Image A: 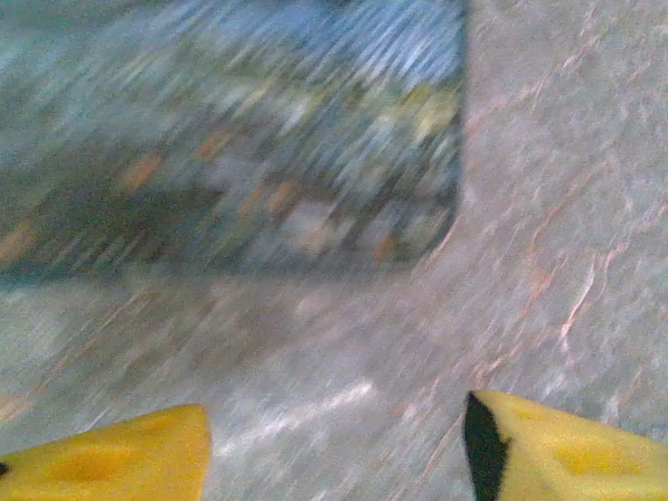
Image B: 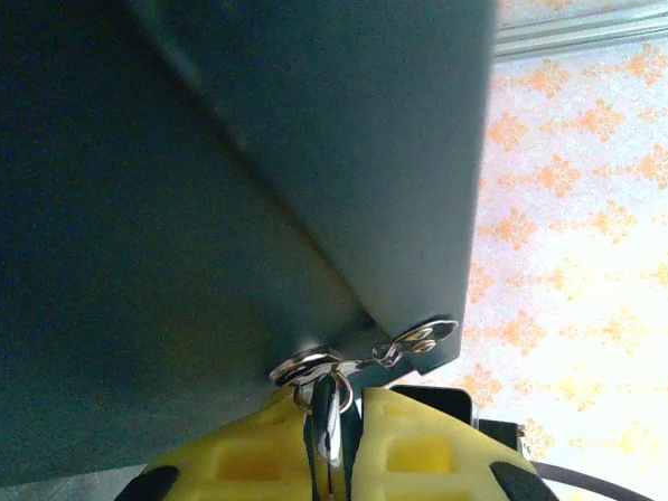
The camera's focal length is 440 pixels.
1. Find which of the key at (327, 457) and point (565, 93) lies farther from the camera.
Point (565, 93), by depth.
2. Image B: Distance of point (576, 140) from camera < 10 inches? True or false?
False.
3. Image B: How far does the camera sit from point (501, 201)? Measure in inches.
The depth is 24.5 inches.
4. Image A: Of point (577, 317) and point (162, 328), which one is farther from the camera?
That's point (577, 317).
